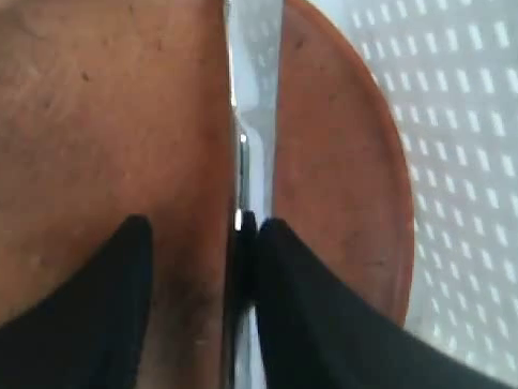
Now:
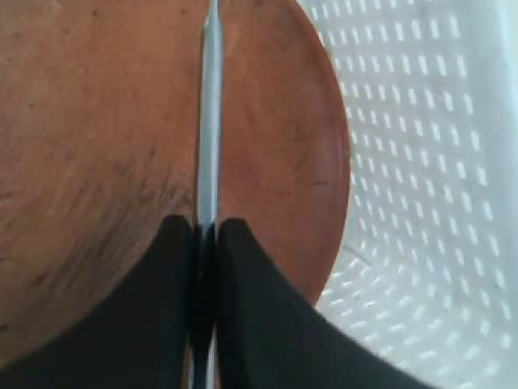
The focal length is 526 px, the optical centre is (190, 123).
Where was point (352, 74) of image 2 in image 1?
[418, 126]
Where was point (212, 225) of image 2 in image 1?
on the gripper
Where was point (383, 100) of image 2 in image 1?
[466, 163]
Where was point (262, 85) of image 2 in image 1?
[305, 144]
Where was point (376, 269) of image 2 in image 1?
hidden
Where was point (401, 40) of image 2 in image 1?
[491, 91]
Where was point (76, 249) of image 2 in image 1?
hidden
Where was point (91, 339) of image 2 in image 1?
on the gripper
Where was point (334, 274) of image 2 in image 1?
hidden
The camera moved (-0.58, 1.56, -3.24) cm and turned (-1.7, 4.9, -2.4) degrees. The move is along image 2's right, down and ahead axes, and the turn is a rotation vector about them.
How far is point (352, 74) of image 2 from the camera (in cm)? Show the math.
Same point in image 1: (418, 126)
Lens distortion: small
Without the rotation = (418, 126) rotated by (1.7, -4.9, 2.4) degrees = (366, 119)
Disparity in y = 119 − 74 = 45 px
Pixels from centre = 119 − 123 = -4 px
Depth = (focal length × move down − pixels from centre × move ahead) ÷ disparity = (526 × 1.56 − (-4) × (-3.24)) ÷ 45 = (820.56 − 12.96) ÷ 45 = 807.6 ÷ 45 = 17.9 cm
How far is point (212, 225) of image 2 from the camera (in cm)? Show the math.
Same point in image 1: it moves with the camera, so can't triangulate
Depth ≈ 11.1 cm
